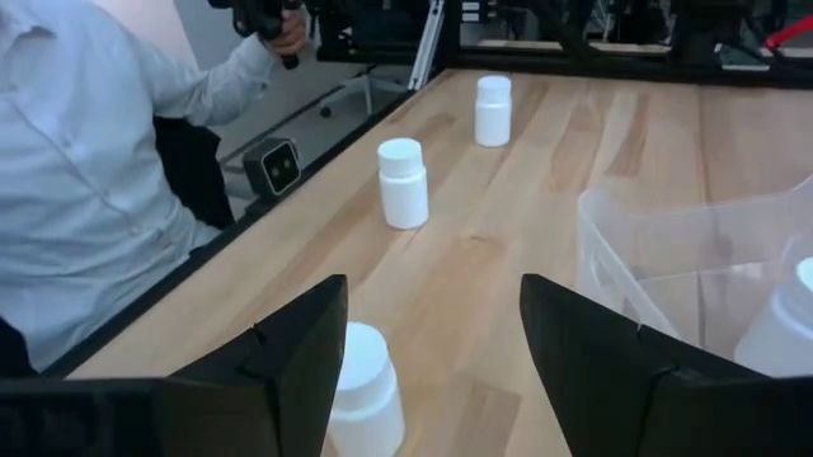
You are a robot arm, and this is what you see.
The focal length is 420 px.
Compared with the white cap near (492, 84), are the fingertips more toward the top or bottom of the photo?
Bottom.

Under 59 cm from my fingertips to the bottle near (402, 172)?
Yep.

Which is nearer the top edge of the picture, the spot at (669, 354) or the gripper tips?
The gripper tips.

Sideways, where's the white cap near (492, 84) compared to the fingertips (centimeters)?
Right 8.3 cm.

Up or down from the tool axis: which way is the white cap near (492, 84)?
Up.

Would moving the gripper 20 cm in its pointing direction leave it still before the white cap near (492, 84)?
Yep.

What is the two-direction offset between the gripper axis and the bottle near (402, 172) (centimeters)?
Left 1.3 cm, down 2.1 cm.

